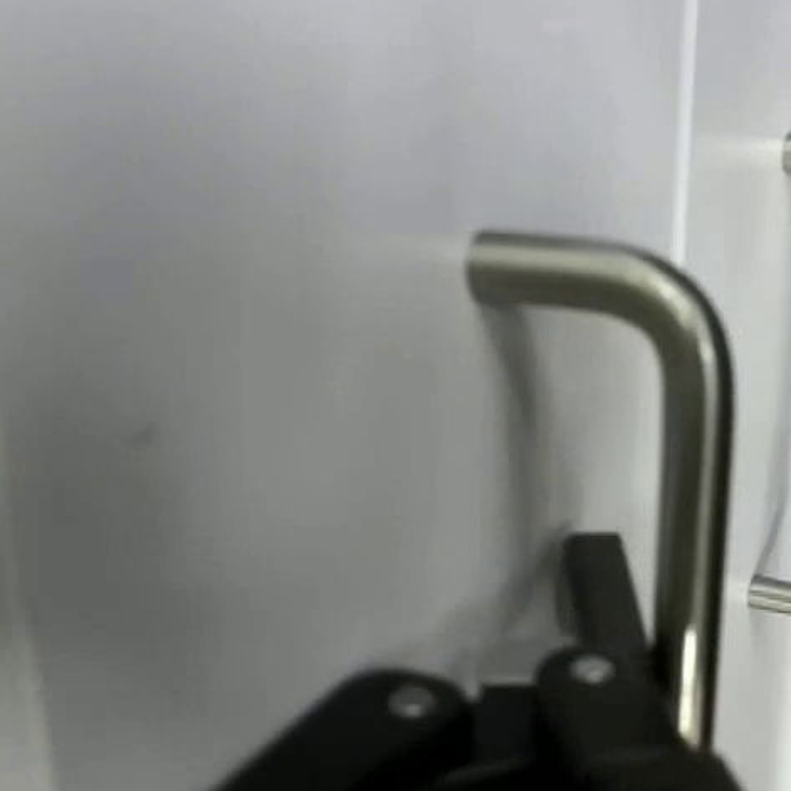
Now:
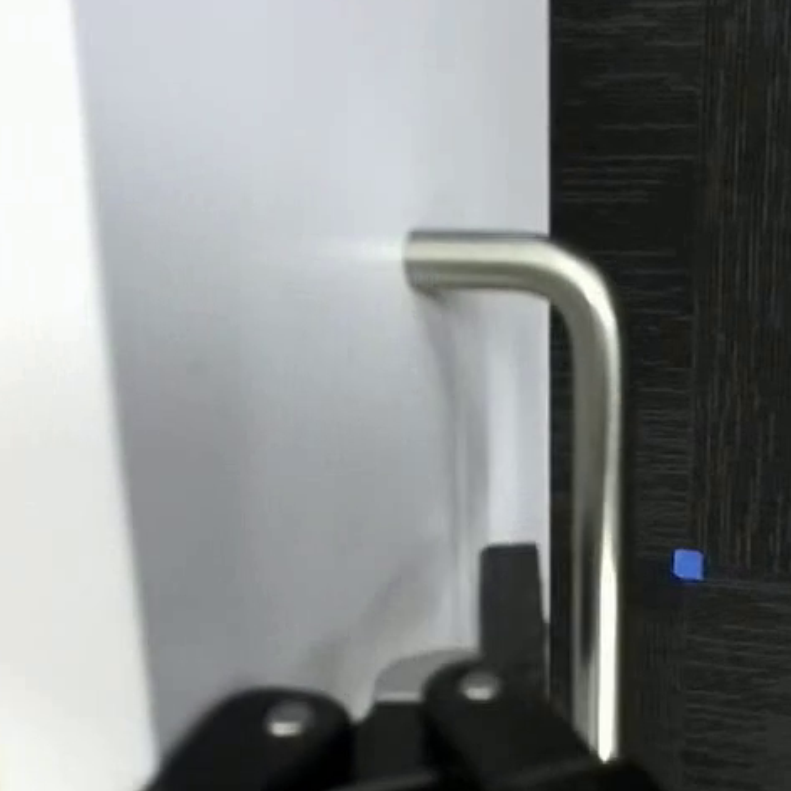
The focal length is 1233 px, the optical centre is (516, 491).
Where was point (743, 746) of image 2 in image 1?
out of view
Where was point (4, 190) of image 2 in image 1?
out of view
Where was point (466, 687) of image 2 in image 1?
on the gripper
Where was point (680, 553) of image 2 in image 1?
out of view
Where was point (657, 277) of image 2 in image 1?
out of view
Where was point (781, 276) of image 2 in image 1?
out of view
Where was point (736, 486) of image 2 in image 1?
out of view
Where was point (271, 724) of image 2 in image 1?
on the gripper
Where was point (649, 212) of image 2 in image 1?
out of view
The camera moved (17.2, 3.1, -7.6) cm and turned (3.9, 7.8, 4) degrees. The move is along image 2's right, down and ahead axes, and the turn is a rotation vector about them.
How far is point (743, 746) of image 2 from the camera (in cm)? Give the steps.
Match in image 1: out of view, so can't triangulate
Depth ≈ 101.1 cm
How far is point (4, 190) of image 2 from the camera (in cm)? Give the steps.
Match in image 1: out of view, so can't triangulate
Depth ≈ 10.9 cm
